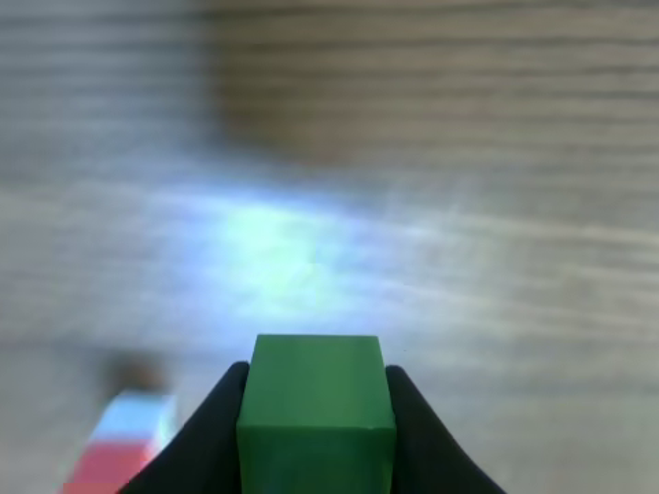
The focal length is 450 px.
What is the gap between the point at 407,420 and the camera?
0.078 meters

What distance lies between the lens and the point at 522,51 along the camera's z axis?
164mm

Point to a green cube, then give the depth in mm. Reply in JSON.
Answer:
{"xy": [316, 404], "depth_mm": 80}

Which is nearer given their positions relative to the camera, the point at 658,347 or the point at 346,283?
the point at 346,283

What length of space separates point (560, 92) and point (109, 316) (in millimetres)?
202

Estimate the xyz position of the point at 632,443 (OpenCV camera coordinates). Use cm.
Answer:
(15.7, 10.2, 23.6)

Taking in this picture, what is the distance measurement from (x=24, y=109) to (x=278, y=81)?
93mm

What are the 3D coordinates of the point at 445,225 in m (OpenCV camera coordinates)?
(0.047, -0.009, 0.184)

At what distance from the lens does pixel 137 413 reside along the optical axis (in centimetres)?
19.9

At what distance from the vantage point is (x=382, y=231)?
0.599ft

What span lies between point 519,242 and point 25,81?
0.199 metres

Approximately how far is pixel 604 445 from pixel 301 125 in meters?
0.223

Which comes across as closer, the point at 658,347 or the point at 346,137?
the point at 346,137

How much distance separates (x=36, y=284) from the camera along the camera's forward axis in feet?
0.594

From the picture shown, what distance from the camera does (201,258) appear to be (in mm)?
182

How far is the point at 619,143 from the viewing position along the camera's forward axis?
0.179 meters

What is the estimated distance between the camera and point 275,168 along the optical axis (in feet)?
0.559

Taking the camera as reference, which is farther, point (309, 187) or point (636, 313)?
point (636, 313)
